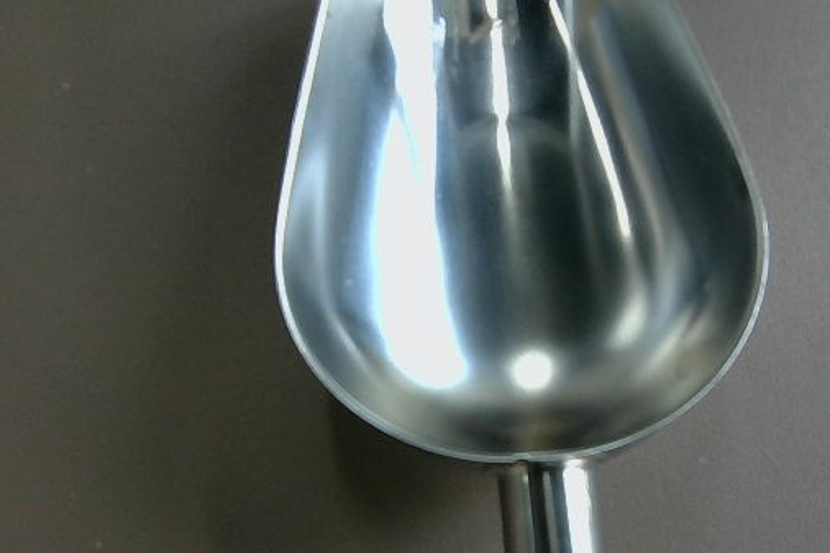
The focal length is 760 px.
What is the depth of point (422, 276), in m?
0.17
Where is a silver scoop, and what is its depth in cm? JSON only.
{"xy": [522, 237], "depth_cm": 17.5}
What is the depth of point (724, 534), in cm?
18.3
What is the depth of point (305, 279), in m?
0.16
